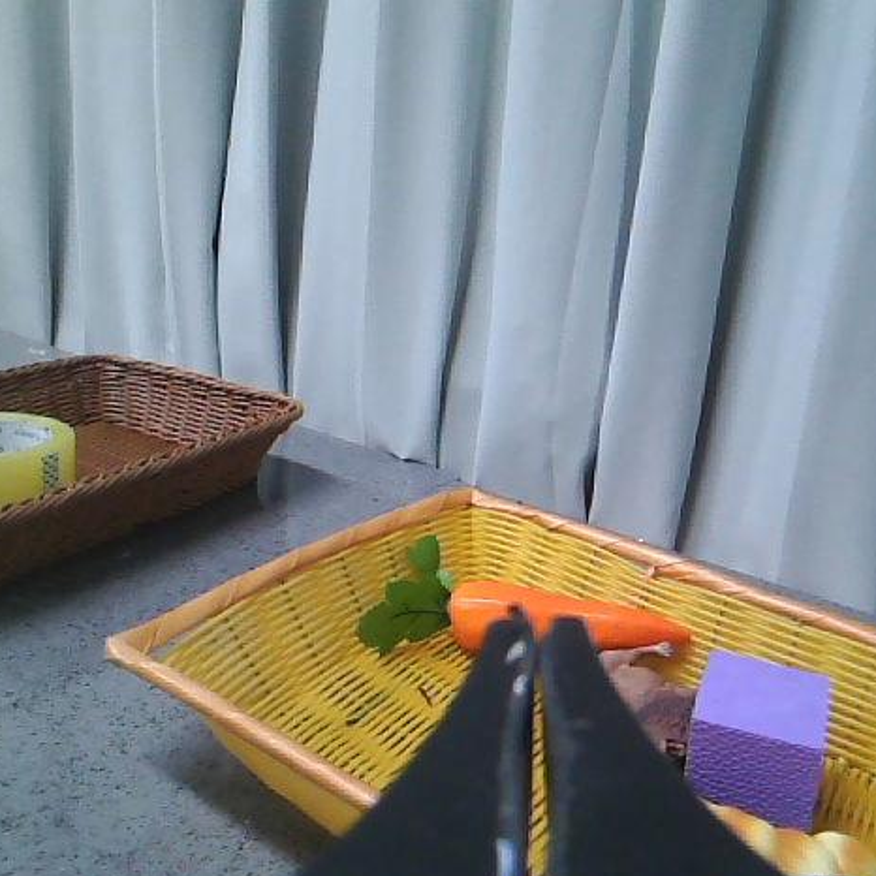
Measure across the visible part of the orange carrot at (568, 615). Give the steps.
Actual size ≈ 12.3 cm
Edge pixels: (450, 615), (660, 615)
Size in the image = 660 - 450 = 210 px
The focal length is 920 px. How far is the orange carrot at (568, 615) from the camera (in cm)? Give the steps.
Depth = focal length · actual size / size in the image = 920 · 12.3 / 210 = 53.9 cm
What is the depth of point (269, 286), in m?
0.883
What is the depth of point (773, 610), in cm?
52.2
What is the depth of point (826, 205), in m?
0.636
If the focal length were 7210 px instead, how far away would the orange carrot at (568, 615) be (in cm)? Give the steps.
Depth = focal length · actual size / size in the image = 7210 · 12.3 / 210 = 422.3 cm
